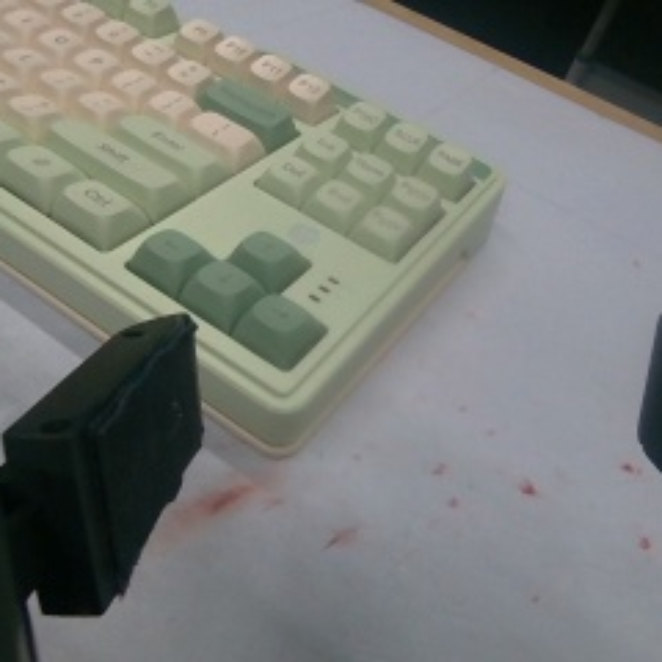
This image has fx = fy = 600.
> What's the minimum gripper opening that fits around one of the arrow keys in inches?
0.7in.
